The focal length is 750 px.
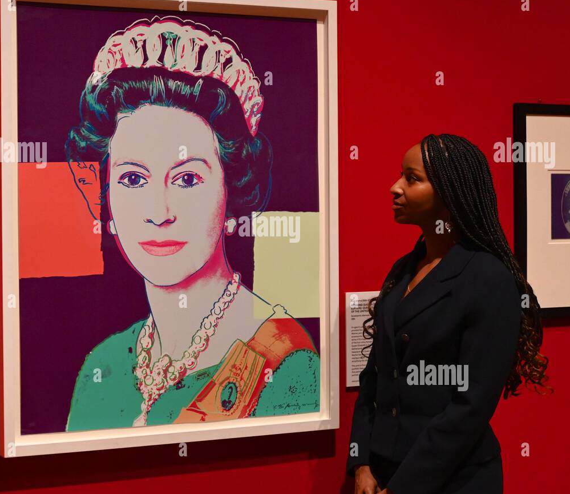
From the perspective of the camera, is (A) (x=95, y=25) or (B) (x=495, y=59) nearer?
(A) (x=95, y=25)

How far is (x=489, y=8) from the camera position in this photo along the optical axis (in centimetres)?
213

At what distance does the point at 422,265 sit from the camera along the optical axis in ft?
5.61

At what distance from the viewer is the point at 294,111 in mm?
1952

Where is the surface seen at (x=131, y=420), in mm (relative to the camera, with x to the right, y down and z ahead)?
(-376, 424, 1826)

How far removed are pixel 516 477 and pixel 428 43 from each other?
1.26 m

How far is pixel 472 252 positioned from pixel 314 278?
0.50m

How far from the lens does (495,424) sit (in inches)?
84.7

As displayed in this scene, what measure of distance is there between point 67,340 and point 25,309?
0.40ft

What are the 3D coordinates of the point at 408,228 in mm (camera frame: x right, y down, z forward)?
(339, -52, 2078)

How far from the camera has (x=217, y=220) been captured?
1.90 meters

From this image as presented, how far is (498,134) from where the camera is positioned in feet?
7.04

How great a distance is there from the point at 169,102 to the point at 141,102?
69mm

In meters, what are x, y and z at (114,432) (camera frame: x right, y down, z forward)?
(-0.41, 0.45, 1.81)

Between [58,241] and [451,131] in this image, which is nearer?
[58,241]

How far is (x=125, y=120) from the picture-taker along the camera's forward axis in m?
1.82

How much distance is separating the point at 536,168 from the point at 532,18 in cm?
43

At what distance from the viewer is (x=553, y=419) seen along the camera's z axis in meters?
2.21

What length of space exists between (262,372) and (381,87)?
826 mm

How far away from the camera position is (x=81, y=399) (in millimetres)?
1792

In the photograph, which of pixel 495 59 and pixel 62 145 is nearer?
pixel 62 145
